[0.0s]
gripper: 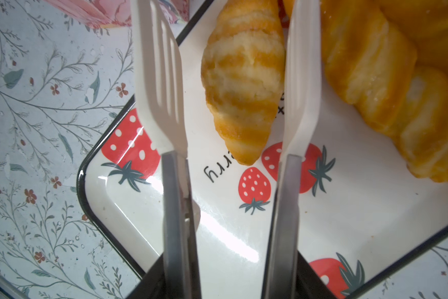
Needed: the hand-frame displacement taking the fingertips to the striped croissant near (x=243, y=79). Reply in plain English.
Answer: Estimate: 0.007m to the right, 0.076m up and 0.061m forward.
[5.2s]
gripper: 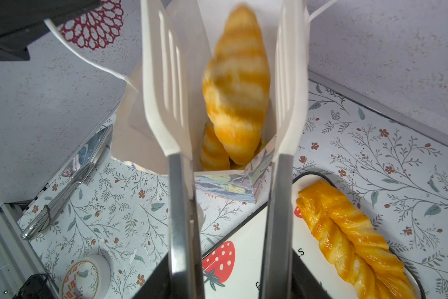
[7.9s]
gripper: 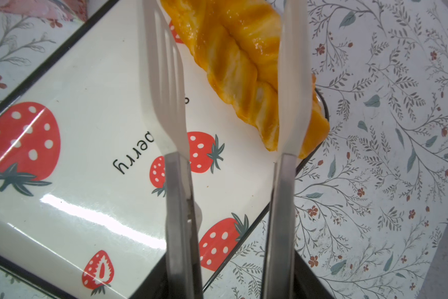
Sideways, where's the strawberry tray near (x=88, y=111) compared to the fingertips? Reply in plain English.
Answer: Best guess: 0.148m to the left.
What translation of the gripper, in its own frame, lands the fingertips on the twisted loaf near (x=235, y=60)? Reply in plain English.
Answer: 0.002m to the right, 0.086m up and 0.130m forward in the gripper frame.
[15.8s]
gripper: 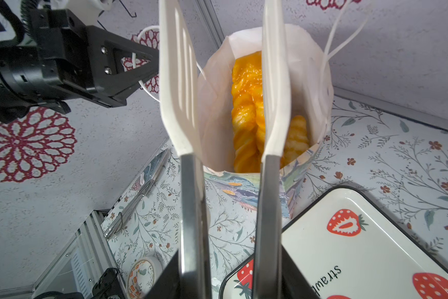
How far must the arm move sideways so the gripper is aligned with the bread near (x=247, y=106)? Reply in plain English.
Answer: It comes to 0.024m to the right.
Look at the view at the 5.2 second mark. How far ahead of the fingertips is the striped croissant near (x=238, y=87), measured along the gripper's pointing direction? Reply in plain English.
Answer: Roughly 0.114m ahead of the tips.
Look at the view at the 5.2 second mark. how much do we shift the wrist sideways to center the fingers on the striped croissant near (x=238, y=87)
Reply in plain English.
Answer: Just about 0.005m to the right.
